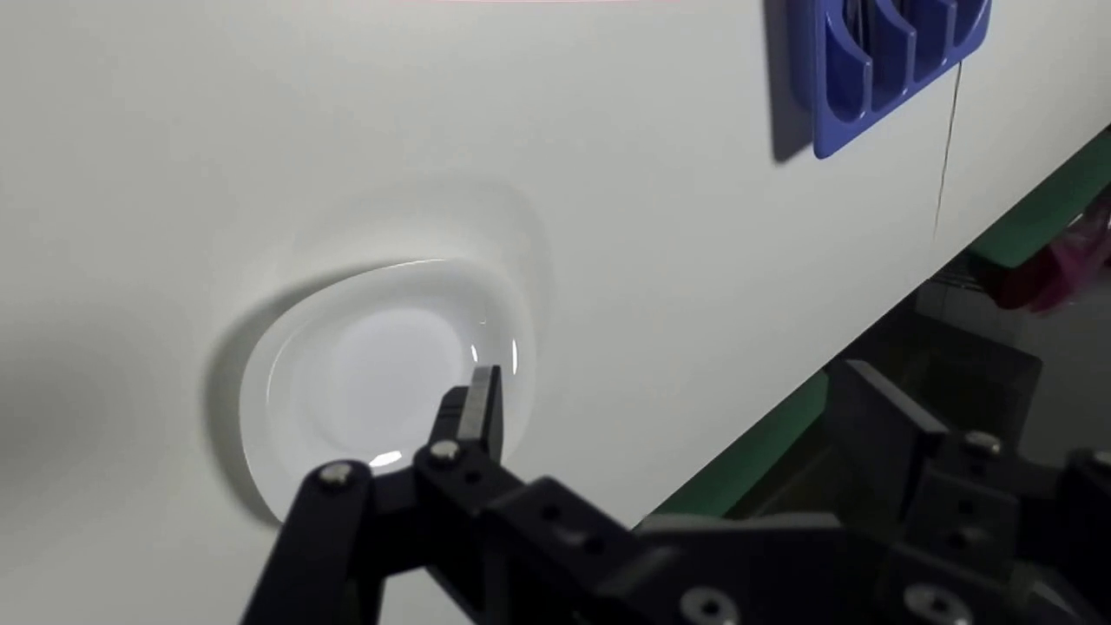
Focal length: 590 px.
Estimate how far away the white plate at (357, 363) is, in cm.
39.6
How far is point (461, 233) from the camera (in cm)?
42.8
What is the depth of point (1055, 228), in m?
1.101
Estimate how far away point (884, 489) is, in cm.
13.5
